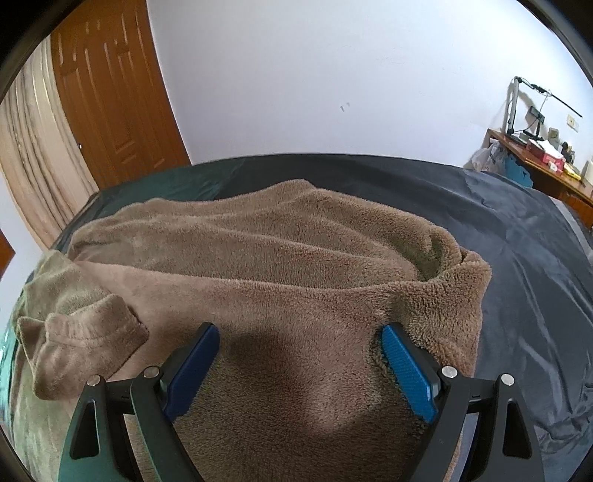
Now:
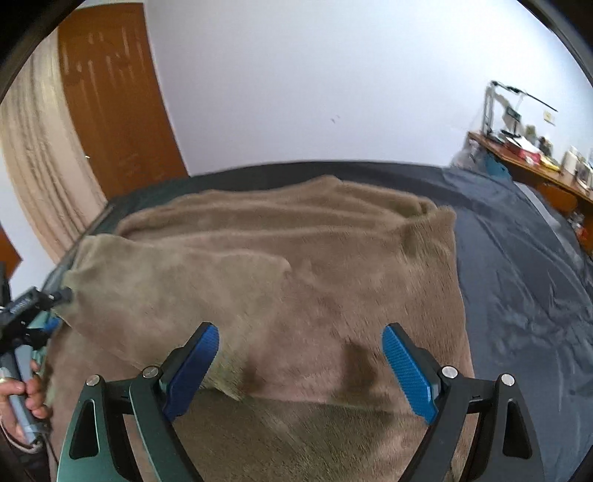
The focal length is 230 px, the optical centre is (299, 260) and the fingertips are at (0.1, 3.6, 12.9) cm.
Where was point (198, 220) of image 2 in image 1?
[132, 240]
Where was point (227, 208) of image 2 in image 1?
[162, 226]
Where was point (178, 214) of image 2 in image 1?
[116, 231]
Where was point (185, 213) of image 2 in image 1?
[122, 230]
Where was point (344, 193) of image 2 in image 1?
[313, 209]
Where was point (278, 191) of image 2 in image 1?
[225, 203]
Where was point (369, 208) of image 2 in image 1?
[348, 239]
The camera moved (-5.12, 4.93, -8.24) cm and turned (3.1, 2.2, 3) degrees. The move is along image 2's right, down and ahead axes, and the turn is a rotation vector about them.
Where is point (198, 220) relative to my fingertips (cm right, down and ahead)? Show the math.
Same point in image 1: (132, 240)
Lens distortion: too large to triangulate
Depth ~ 26.3 cm
Right of the camera ~ -12.6 cm
Down from the camera ~ -5.0 cm
Offset = (right, down, depth) - fingertips = (-12.6, -5.0, 26.3) - (0.1, 3.6, 12.9) = (-12.7, -8.6, 13.4) cm
Between the fingers? no
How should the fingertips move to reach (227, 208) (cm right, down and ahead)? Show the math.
Same point in image 1: (162, 226)
Lens distortion: too large to triangulate
Depth ~ 26.7 cm
Right of the camera ~ -8.9 cm
Down from the camera ~ -6.4 cm
Offset = (right, down, depth) - fingertips = (-8.9, -6.4, 26.7) - (0.1, 3.6, 12.9) = (-9.0, -10.0, 13.8) cm
Between the fingers? no
